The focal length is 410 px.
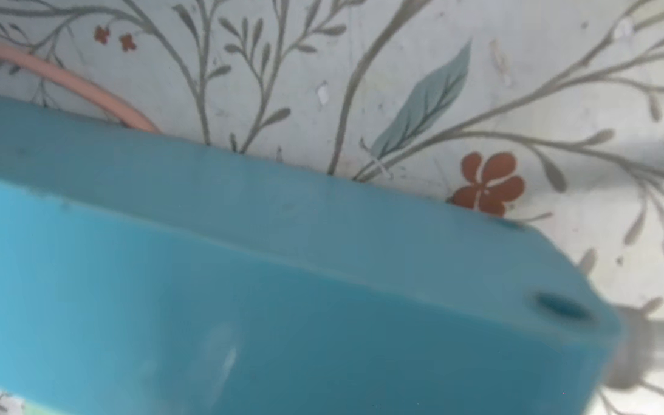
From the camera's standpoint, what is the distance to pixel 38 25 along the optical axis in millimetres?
106

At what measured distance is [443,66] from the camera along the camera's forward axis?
0.296ft

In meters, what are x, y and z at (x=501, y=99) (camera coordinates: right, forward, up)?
(0.037, 0.089, 0.022)

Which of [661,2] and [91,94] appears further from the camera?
[91,94]

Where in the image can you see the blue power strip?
[226,284]

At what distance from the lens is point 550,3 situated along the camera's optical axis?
0.276 feet

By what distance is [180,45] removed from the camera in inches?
3.94

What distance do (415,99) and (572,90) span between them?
33 mm

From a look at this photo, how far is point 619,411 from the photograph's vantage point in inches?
3.77

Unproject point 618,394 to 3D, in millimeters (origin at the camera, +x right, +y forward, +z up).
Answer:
(70, 95, -43)

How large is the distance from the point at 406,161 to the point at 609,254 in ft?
0.165

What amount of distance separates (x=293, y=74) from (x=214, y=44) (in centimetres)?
2.0

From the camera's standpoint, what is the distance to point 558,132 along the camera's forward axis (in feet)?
0.288

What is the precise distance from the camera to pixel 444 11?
0.088 metres

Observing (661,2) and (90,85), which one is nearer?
(661,2)

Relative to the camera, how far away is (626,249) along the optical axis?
0.089 meters
